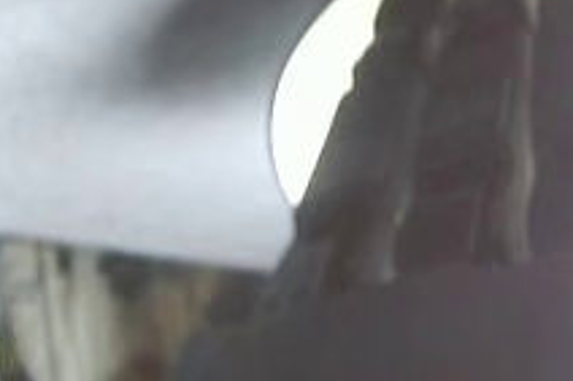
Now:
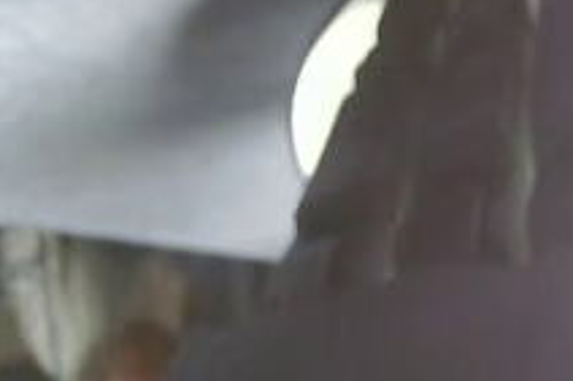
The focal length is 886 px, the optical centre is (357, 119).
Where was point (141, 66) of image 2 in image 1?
[132, 70]
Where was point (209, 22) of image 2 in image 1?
[199, 26]
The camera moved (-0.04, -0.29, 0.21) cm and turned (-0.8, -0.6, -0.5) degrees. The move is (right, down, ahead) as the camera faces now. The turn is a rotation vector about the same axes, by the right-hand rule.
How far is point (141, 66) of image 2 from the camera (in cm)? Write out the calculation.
In image 1: (132, 70)
Lens distortion: small
Corrected for the turn = (132, 70) rotated by (0.8, 0.6, 0.5) degrees = (142, 56)
Parallax in y = 56 - 66 = -10 px
Pixels from centre = 56 - 119 = -63 px
Depth = (focal length * move down - pixels from centre * move ahead) / parallax = (886 * (-0.29) - (-63) * 0.21) / (-10) = (-256.94 - (-13.23)) / (-10) = -243.71 / (-10) = 24.4 cm
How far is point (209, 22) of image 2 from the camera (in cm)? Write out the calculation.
In image 1: (199, 26)
Lens distortion: small
Corrected for the turn = (199, 26) rotated by (0.8, 0.6, 0.5) degrees = (209, 12)
Parallax in y = 12 - 22 = -10 px
Pixels from centre = 12 - 119 = -107 px
Depth = (focal length * move down - pixels from centre * move ahead) / parallax = (886 * (-0.29) - (-107) * 0.21) / (-10) = (-256.94 - (-22.47)) / (-10) = -234.47 / (-10) = 23.4 cm
